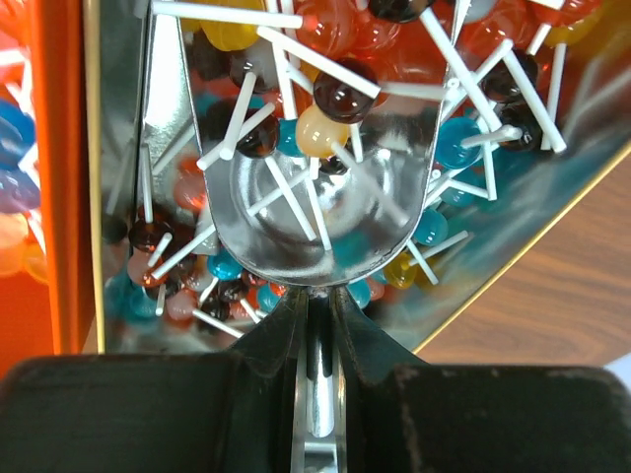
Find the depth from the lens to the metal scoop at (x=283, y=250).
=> 12.1 cm
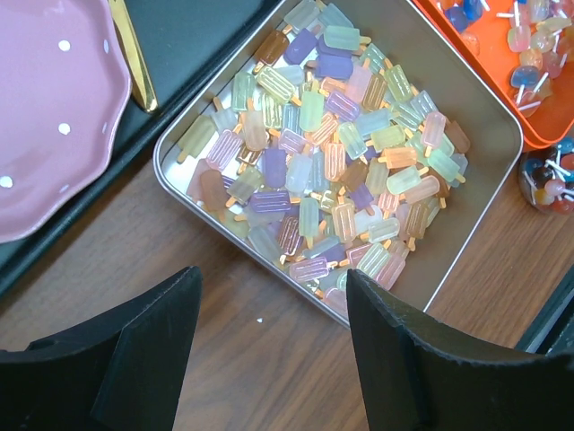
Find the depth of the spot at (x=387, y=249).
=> 26.3 cm
